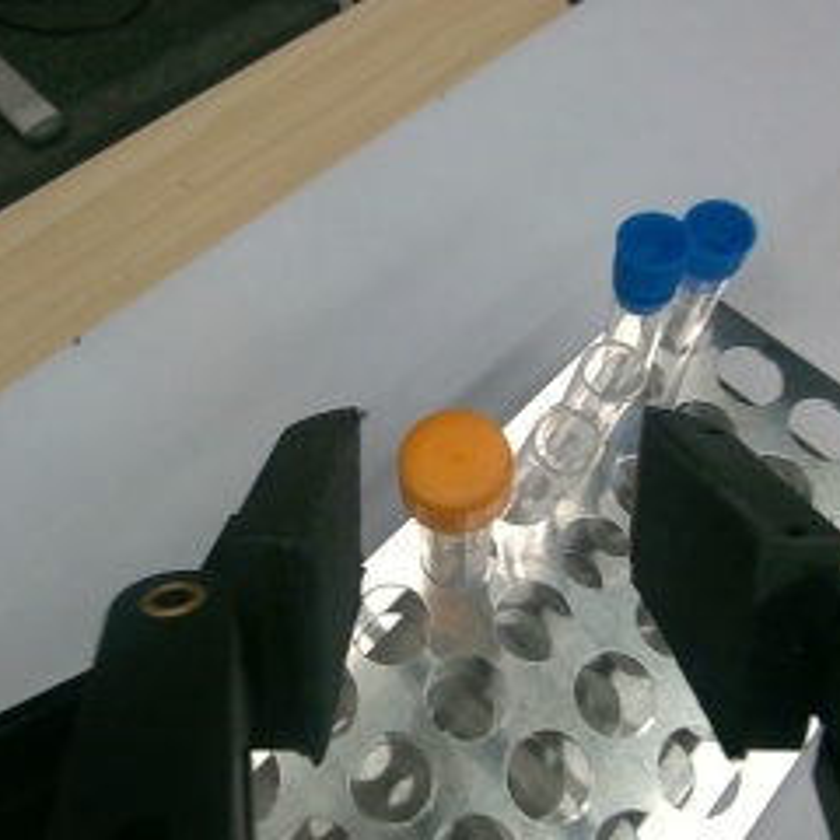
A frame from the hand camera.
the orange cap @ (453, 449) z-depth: 13.7 centimetres
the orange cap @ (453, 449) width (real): 2.0 centimetres
